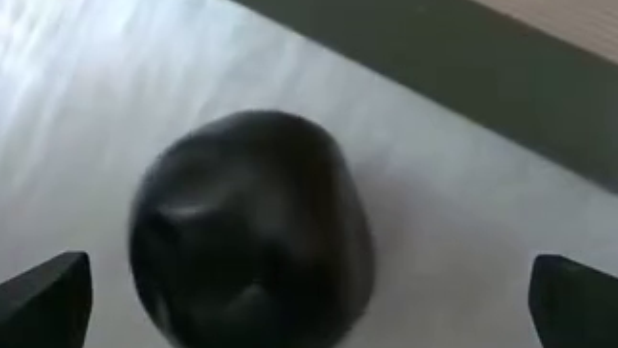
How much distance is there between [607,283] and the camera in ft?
0.311

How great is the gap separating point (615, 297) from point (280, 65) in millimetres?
103

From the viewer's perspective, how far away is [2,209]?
0.195 metres

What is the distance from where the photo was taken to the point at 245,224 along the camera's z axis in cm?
11.6

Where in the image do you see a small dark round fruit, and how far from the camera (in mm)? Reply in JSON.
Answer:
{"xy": [255, 238], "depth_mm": 116}

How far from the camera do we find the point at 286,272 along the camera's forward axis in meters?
0.115

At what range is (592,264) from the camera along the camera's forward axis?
145 mm

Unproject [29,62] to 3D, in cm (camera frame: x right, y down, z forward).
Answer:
(-9.0, -3.6, 19.2)

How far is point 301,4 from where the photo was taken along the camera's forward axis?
0.164 m

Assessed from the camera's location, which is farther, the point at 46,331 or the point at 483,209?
the point at 483,209

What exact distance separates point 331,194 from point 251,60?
0.196 feet

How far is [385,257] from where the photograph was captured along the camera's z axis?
15.8 centimetres

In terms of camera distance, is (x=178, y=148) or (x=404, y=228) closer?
(x=178, y=148)

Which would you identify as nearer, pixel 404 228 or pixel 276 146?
pixel 276 146

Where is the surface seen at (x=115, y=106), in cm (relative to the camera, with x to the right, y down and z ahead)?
(-5.8, -2.0, 18.2)

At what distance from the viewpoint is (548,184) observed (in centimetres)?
14.7

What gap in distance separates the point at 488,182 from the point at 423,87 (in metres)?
0.028

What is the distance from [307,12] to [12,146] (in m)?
0.106
